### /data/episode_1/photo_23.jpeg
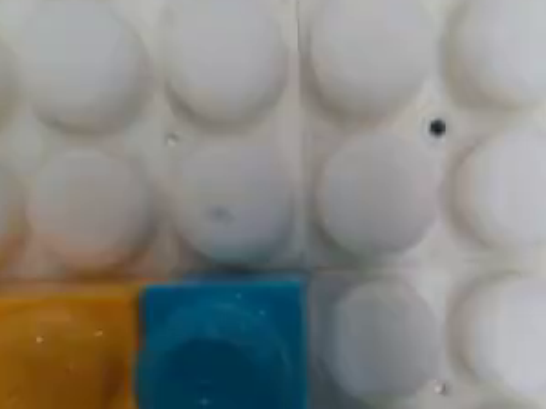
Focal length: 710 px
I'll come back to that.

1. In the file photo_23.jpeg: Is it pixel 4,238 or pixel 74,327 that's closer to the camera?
pixel 74,327
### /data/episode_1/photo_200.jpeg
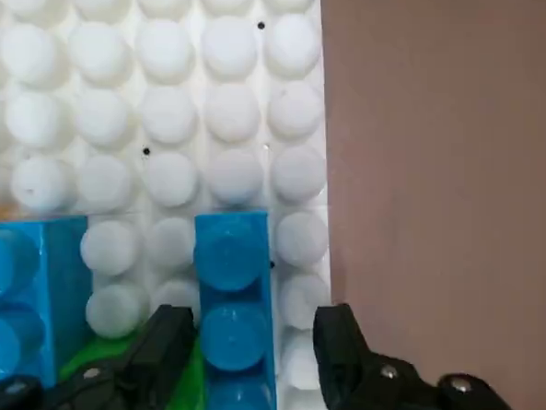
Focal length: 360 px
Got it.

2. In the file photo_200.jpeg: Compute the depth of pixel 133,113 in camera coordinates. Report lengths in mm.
177 mm
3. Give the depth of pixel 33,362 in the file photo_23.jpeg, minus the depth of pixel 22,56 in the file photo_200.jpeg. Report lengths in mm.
-51 mm
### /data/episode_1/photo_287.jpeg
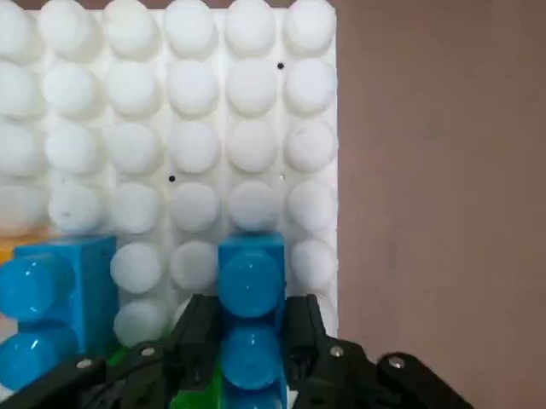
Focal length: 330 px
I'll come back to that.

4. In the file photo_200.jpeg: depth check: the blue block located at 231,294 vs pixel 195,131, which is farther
pixel 195,131
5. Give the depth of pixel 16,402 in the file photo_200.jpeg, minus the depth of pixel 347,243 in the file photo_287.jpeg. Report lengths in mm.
-131 mm
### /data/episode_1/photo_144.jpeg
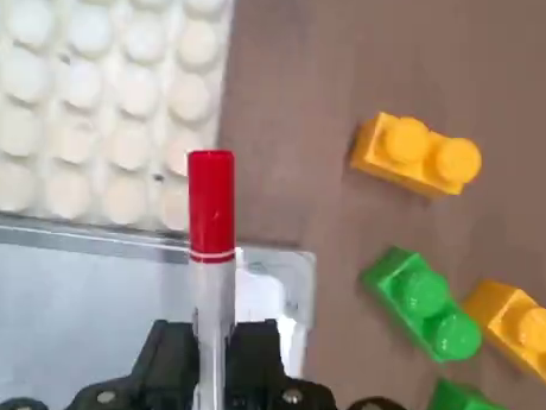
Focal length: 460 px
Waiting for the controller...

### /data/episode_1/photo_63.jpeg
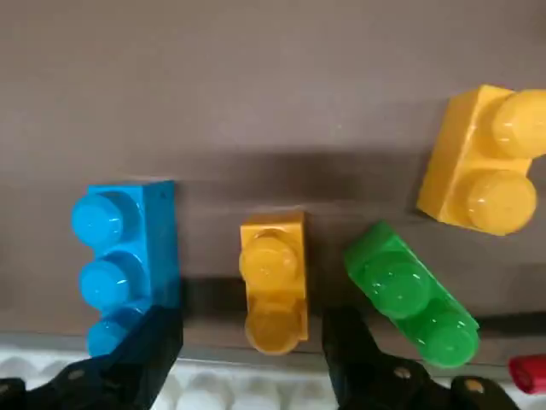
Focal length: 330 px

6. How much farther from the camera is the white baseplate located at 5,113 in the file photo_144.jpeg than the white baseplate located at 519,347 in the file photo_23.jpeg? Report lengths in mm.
93 mm
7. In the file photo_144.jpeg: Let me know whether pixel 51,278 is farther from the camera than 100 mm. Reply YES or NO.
YES
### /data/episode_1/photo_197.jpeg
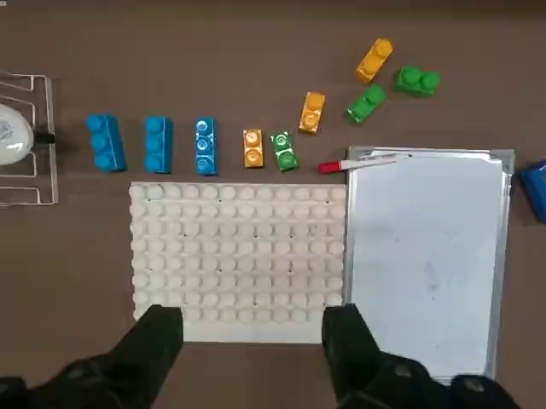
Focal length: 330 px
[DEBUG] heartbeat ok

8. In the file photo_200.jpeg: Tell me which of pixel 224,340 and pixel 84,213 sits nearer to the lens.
pixel 224,340
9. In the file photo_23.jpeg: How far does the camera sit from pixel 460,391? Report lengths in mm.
163 mm
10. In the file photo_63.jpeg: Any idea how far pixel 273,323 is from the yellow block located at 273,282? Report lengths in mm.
21 mm
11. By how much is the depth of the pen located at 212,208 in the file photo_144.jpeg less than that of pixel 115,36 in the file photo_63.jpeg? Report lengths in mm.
58 mm
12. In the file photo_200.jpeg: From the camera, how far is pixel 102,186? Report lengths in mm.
172 mm
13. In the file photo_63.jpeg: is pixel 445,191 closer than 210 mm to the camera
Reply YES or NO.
YES
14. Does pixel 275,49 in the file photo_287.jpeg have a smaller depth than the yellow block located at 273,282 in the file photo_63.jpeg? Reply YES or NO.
NO
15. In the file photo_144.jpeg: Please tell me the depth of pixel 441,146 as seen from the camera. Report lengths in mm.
263 mm
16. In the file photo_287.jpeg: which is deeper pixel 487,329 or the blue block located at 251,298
pixel 487,329
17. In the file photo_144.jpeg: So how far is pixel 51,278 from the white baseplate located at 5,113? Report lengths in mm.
96 mm
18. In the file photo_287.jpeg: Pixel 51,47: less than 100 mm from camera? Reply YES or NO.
NO
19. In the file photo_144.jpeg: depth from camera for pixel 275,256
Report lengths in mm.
267 mm
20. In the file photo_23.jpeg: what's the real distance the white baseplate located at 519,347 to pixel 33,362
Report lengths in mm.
99 mm
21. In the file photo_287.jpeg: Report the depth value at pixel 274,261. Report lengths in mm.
138 mm
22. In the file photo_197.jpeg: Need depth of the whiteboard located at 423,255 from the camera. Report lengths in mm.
591 mm
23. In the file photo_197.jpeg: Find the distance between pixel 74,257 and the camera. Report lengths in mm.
616 mm
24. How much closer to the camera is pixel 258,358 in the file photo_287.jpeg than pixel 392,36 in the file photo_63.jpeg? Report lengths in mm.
43 mm
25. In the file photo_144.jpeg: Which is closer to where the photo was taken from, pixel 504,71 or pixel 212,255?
pixel 212,255
